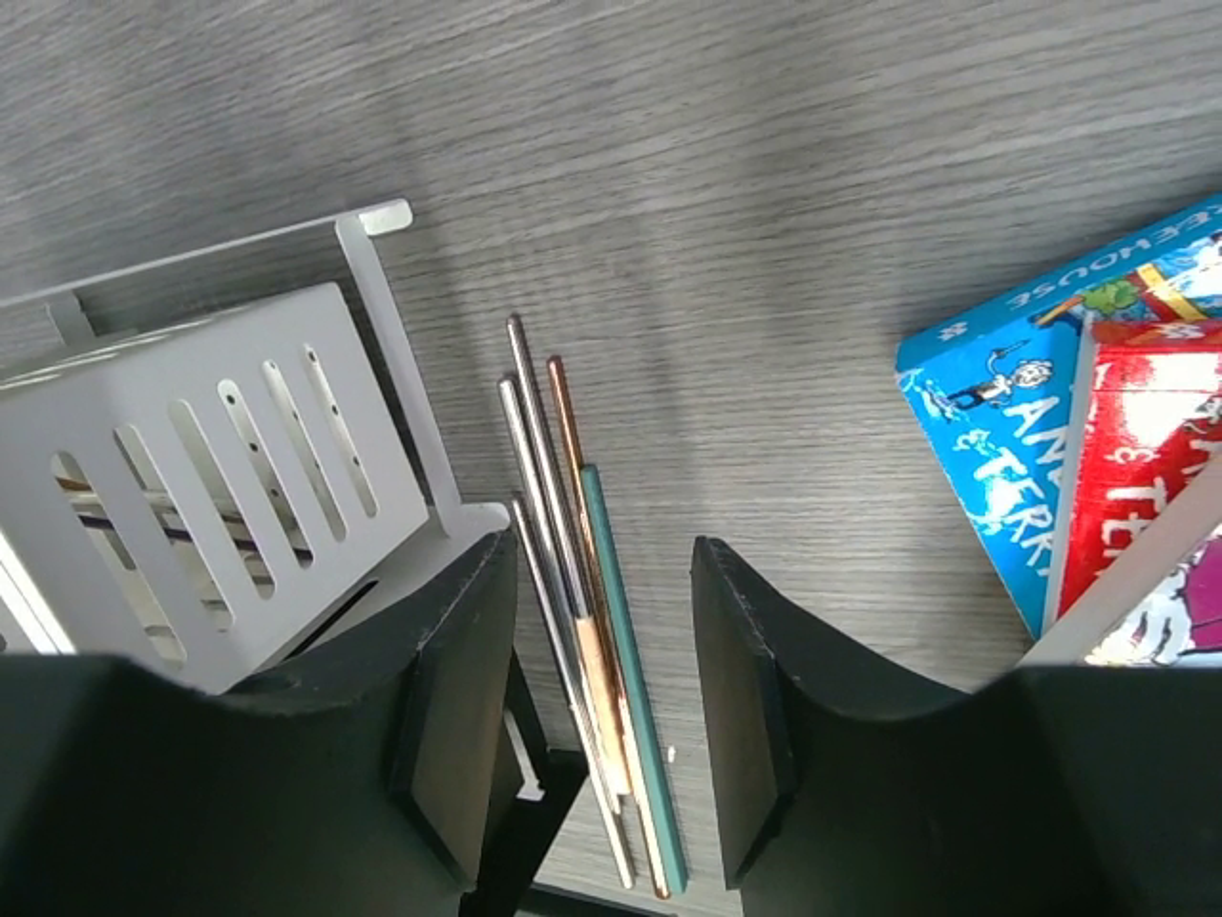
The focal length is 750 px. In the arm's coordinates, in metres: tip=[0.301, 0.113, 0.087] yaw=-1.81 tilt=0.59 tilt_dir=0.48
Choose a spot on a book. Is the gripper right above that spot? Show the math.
Book: pixel (1148, 390)
Going straight down, the gripper lands at: (707, 421)
Offset right in the picture ≈ 0.090 m
Offset up in the picture ≈ 0.036 m
Picture right, in the arm's axes = (cos(yaw), sin(yaw)) = (cos(-1.81), sin(-1.81)) = (-0.237, -0.972)
Picture up, in the arm's axes = (-sin(yaw), cos(yaw)) = (0.972, -0.237)
Move = offset right × picture right + offset up × picture up = 0.090 × (-0.237, -0.972) + 0.036 × (0.972, -0.237) = (0.014, -0.096) m
Target = tip + move = (0.301, 0.113) + (0.014, -0.096) = (0.315, 0.017) m
Length of the move = √(0.014² + (-0.096)²) = 0.097 m
Lined up (within 0.02 m)? 0.097 ≥ 0.02, so no
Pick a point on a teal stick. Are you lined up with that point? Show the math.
Teal stick: pixel (604, 543)
Going straight down, the gripper lands at: (707, 421)
Offset right in the picture ≈ -0.031 m
Offset up in the picture ≈ -0.047 m
Picture right, in the arm's axes = (cos(yaw), sin(yaw)) = (cos(-1.81), sin(-1.81)) = (-0.237, -0.972)
Picture up, in the arm's axes = (-sin(yaw), cos(yaw)) = (0.972, -0.237)
Move = offset right × picture right + offset up × picture up = -0.031 × (-0.237, -0.972) + (-0.047) × (0.972, -0.237) = (-0.038, 0.041) m
Target = tip + move = (0.301, 0.113) + (-0.038, 0.041) = (0.263, 0.154) m
Length of the move = √((-0.038)² + 0.041²) = 0.056 m
Lined up (within 0.02 m)? 0.056 ≥ 0.02, so no
